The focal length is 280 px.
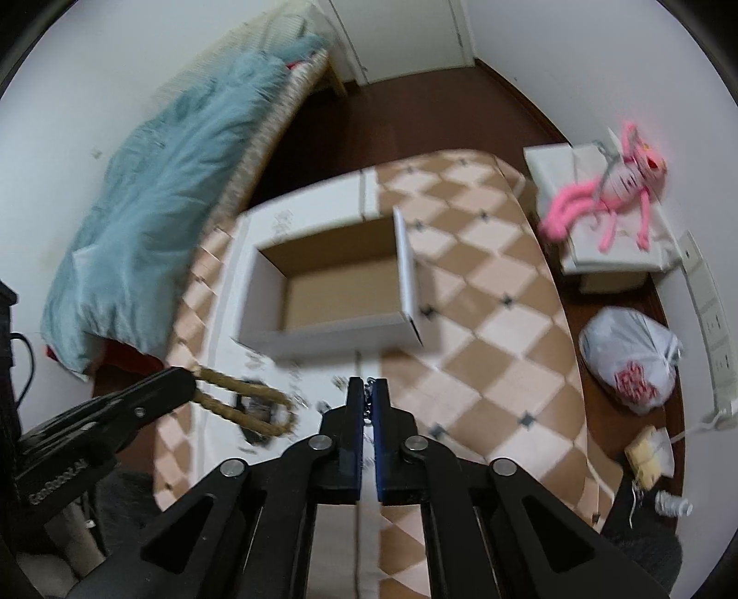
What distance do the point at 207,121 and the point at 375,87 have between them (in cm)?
160.1

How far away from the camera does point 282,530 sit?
0.048 m

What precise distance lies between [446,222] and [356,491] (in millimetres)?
328

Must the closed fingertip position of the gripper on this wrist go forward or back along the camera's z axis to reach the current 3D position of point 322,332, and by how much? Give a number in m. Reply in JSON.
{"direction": "forward", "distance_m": 0.116}

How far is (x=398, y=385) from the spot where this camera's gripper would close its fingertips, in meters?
0.146

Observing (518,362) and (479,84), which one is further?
(479,84)

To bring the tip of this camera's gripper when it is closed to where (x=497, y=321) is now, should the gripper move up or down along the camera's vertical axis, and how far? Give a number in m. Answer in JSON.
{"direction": "up", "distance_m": 0.028}

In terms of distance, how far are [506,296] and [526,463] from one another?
0.546 feet

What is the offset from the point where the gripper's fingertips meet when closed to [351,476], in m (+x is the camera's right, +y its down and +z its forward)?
(-0.005, 0.008, -0.061)

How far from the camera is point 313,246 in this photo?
0.321 meters

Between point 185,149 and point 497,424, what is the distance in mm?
875

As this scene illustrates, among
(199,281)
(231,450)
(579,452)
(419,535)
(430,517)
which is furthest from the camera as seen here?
(199,281)

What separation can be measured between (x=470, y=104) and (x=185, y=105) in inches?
66.70

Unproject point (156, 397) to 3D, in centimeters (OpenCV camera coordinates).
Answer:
(-10.1, 4.1, 10.4)

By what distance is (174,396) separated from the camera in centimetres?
11.5

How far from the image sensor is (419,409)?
0.252 meters

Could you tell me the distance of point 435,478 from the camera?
6.6 centimetres

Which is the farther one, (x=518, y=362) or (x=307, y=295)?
(x=307, y=295)

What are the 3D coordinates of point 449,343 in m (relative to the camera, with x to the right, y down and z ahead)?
(0.081, 0.029, 0.270)

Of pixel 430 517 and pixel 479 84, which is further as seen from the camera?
pixel 479 84

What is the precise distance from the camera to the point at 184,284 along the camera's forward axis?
1.534 ft

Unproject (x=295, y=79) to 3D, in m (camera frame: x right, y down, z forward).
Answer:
(-0.329, -1.078, 0.947)

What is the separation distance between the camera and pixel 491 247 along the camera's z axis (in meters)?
0.298

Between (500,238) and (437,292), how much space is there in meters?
0.104

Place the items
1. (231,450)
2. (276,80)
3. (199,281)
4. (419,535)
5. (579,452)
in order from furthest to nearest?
(276,80) > (199,281) > (231,450) > (419,535) > (579,452)

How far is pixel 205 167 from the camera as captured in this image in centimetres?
51.8

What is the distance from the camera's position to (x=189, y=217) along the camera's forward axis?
1.576 ft
